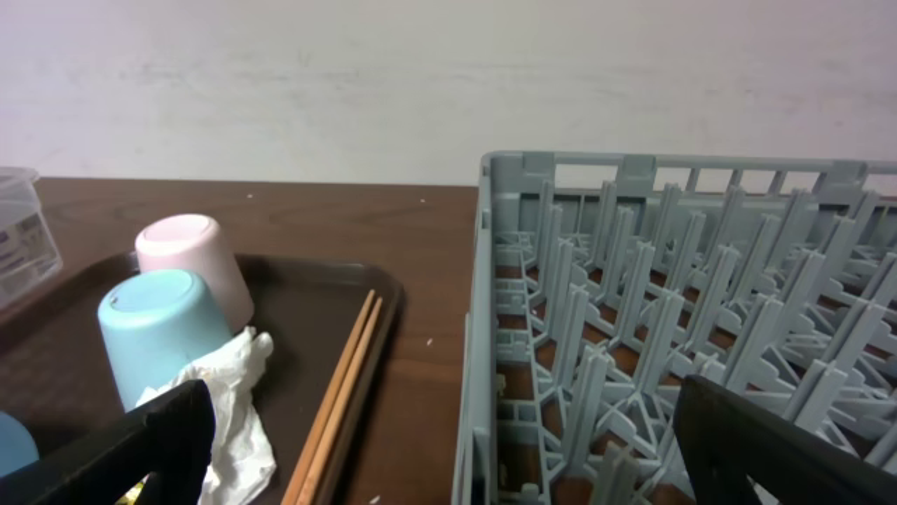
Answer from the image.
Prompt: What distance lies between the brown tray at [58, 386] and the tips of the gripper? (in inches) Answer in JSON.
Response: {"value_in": 13.7}

